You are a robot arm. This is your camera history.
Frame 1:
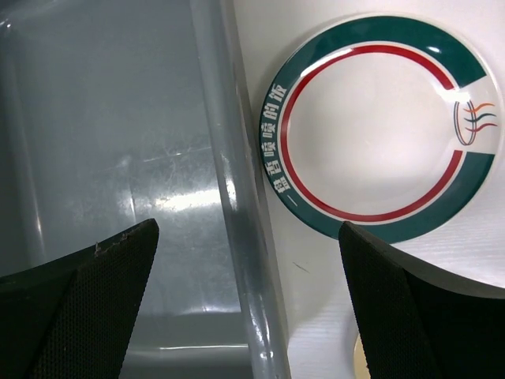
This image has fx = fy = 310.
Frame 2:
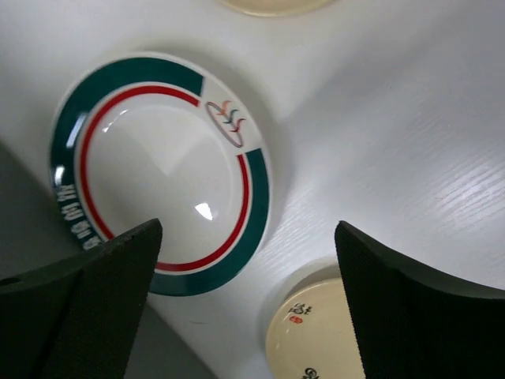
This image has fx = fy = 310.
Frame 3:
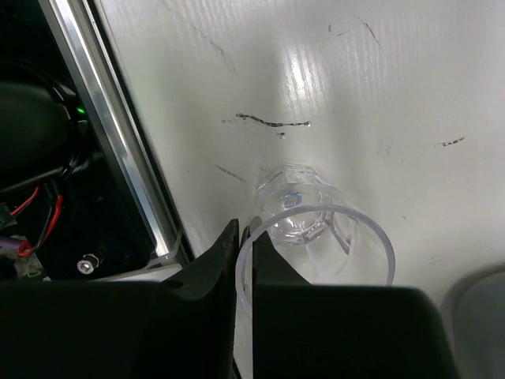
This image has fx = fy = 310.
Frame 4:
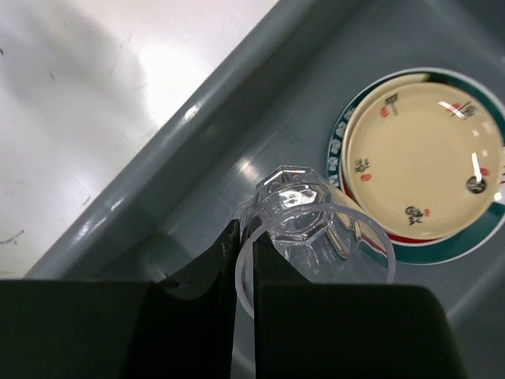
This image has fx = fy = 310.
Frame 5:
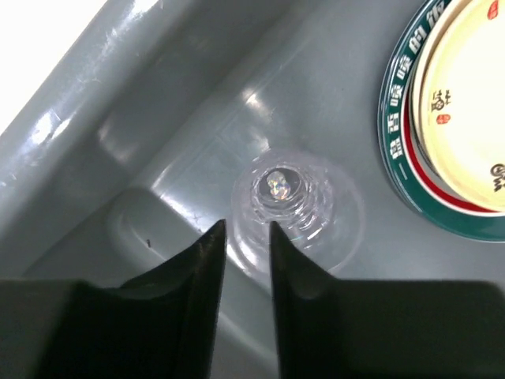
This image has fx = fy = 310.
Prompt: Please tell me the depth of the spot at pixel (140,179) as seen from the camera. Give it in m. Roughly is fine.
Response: 0.24

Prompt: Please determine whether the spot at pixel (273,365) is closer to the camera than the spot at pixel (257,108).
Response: no

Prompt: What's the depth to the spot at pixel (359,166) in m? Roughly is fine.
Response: 0.25

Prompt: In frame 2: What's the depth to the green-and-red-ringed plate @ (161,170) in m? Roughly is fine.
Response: 0.26

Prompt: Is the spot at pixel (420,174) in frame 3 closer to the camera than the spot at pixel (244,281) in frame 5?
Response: yes

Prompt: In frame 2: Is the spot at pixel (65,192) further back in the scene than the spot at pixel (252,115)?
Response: yes

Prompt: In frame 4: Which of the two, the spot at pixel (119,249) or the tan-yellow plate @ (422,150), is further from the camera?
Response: tan-yellow plate @ (422,150)

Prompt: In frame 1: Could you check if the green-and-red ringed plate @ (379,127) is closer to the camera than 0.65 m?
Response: yes

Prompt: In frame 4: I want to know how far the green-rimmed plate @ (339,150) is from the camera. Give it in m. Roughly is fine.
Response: 0.31

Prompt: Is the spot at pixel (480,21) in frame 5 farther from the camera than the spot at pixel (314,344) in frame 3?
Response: yes

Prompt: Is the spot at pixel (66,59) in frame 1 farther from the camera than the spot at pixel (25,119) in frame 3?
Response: yes

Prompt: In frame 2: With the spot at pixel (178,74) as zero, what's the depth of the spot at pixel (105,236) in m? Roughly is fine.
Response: 0.07

